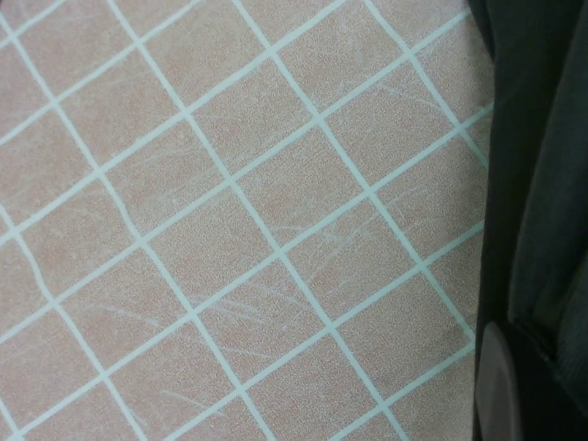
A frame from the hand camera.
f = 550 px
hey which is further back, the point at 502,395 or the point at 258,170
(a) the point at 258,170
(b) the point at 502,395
(a)

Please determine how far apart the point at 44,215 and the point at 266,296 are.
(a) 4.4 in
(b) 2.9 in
(a)

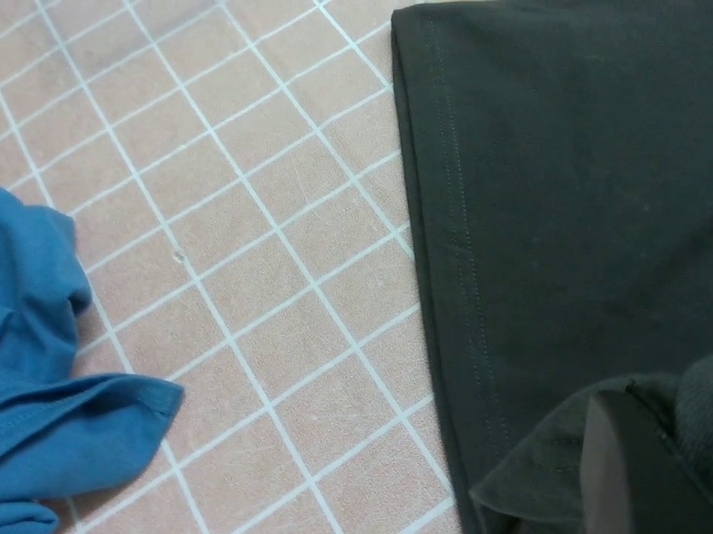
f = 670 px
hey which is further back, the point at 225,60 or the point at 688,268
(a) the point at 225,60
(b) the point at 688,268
(a)

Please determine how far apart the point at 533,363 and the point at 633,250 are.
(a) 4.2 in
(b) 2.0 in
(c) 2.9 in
(c)

